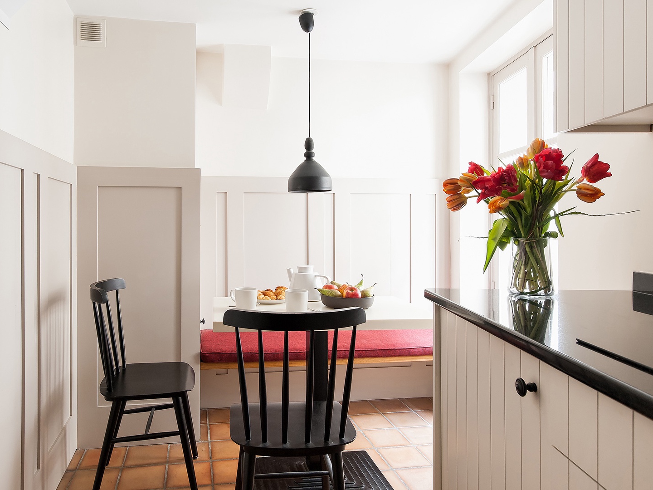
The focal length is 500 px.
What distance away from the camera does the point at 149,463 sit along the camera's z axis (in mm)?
2464

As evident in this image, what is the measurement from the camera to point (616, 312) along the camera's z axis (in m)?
1.34

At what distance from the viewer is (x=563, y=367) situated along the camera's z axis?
89 centimetres

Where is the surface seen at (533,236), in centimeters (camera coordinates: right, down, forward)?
(65, -3, 155)

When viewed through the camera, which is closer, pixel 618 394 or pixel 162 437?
pixel 618 394

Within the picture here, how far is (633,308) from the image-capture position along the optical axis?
1402 mm

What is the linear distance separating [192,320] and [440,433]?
1.52 m

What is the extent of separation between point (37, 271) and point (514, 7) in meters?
2.71

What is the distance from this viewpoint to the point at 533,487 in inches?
41.5

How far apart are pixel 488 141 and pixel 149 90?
230 cm

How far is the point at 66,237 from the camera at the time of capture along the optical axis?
2.47 metres

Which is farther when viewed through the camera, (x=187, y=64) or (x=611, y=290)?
(x=187, y=64)

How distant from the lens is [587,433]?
865 mm

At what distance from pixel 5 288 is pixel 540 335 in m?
1.67

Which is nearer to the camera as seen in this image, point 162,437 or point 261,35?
point 162,437

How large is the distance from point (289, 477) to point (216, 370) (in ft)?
5.11

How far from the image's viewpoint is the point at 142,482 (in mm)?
2260

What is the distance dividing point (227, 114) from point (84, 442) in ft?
7.26

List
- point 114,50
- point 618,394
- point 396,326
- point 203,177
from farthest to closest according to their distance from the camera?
point 203,177 > point 114,50 > point 396,326 > point 618,394

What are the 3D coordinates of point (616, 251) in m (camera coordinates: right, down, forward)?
(1.17, 0.02, 1.98)

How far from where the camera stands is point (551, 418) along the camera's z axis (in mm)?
989

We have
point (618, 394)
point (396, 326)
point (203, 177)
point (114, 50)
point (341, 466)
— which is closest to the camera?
point (618, 394)

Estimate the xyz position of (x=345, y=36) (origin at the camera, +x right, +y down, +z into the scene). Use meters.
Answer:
(0.12, -1.34, 3.19)
